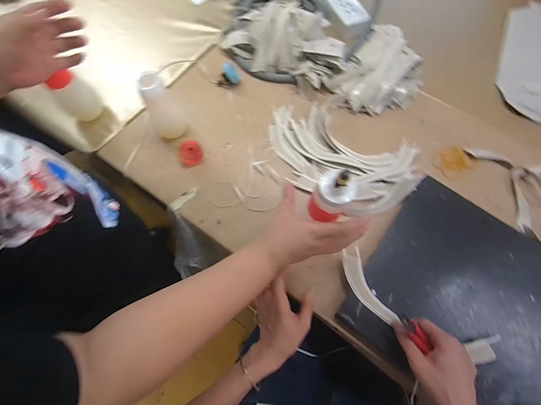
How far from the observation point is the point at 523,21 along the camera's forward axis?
0.701m

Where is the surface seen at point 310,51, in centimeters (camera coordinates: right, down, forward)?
(8.7, -32.8, 54.8)

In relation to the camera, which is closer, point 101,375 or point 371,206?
point 101,375

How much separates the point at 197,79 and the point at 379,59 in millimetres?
401

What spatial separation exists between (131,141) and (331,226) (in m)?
0.433

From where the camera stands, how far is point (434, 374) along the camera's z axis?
309 mm

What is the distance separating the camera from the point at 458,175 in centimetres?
50.0

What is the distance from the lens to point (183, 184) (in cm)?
48.4

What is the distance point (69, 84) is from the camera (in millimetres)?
468

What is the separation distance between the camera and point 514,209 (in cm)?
47.5

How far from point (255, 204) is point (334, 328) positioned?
0.248 m

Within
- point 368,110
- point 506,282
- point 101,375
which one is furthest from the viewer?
point 368,110

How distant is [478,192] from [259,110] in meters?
0.463

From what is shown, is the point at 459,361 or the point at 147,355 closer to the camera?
the point at 147,355

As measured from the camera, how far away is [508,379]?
14.15 inches

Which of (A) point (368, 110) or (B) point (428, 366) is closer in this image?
(B) point (428, 366)

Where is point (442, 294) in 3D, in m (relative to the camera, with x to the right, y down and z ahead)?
(0.275, 0.147, 0.404)

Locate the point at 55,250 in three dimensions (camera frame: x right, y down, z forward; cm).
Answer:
(-28.4, 6.3, 33.5)

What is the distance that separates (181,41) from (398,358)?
0.765 m

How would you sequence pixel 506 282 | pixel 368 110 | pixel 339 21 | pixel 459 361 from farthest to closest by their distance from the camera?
1. pixel 339 21
2. pixel 368 110
3. pixel 506 282
4. pixel 459 361

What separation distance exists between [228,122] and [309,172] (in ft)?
0.662

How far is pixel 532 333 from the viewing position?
38.7cm

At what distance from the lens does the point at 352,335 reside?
15.76 inches
